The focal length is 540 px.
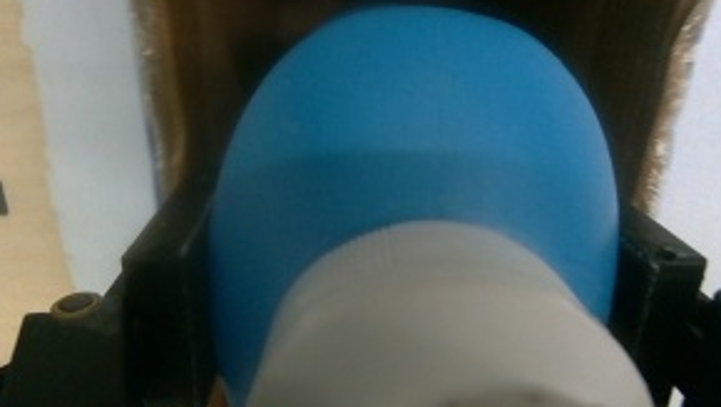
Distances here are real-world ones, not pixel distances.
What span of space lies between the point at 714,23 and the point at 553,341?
0.261 m

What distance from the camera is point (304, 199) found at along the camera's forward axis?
0.249 feet

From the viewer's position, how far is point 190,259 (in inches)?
3.05

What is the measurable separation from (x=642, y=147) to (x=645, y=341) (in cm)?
3.0

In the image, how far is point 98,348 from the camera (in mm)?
66

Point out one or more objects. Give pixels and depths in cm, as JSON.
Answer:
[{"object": "blue bottle", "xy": [413, 184], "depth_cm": 7.4}]

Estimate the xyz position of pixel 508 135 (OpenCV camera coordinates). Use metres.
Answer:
(0.021, -0.010, 0.077)

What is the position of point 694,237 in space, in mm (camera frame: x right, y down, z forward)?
(174, 17, 291)

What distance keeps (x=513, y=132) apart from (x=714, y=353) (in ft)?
0.134

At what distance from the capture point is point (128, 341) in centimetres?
7.0

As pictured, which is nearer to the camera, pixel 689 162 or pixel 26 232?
pixel 689 162

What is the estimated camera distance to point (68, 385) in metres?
0.060

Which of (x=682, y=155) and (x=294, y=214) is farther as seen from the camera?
(x=682, y=155)

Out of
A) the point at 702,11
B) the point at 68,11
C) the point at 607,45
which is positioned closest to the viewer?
the point at 702,11

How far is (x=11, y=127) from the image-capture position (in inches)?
11.42

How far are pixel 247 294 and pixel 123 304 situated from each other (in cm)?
1.7

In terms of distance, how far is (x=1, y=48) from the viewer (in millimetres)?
273

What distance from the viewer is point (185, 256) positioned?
0.076 m
